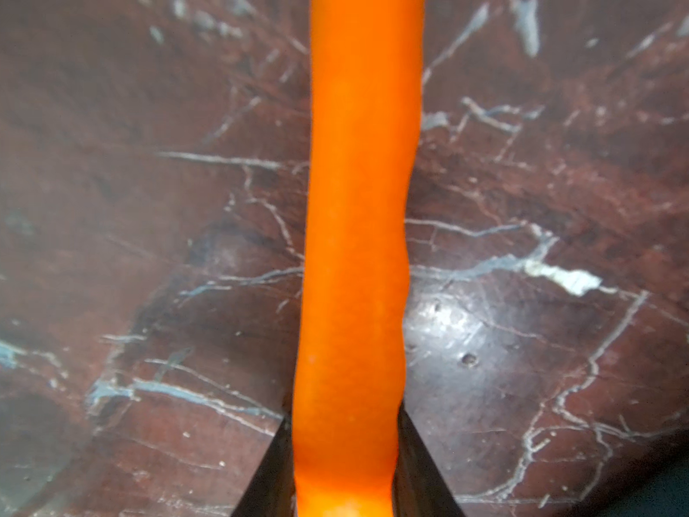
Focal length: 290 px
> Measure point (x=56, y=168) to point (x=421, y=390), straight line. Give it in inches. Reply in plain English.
Around 4.2 inches, point to point.
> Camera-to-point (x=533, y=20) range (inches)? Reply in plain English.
The depth is 2.0 inches.
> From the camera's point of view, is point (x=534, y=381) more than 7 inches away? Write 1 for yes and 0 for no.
0
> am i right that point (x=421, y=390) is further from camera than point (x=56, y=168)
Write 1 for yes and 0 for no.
1
